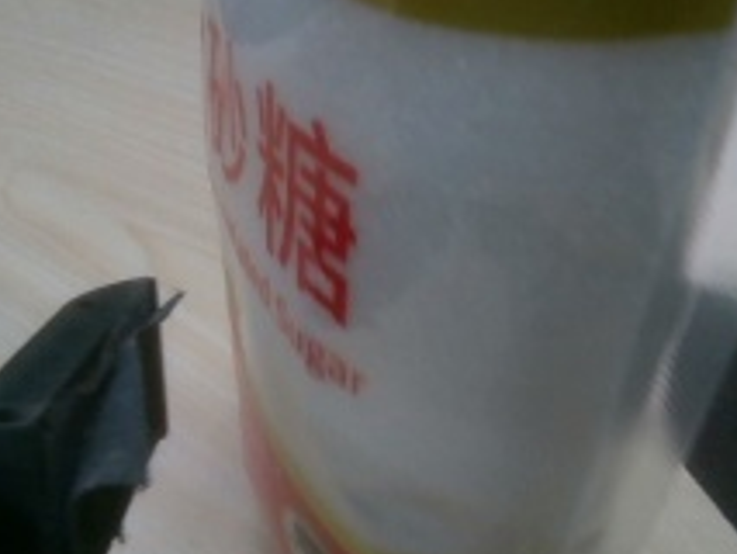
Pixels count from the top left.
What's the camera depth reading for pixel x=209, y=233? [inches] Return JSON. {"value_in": 10.7}
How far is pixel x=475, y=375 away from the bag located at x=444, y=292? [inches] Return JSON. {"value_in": 0.3}
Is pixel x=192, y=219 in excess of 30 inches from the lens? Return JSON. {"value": false}
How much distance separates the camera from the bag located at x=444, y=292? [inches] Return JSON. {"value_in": 3.0}
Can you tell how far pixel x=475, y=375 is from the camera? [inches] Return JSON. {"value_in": 3.0}
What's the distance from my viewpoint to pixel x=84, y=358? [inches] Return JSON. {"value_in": 3.0}
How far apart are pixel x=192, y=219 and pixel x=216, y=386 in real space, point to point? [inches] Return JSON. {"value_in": 3.5}
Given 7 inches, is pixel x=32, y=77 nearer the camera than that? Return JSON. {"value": false}
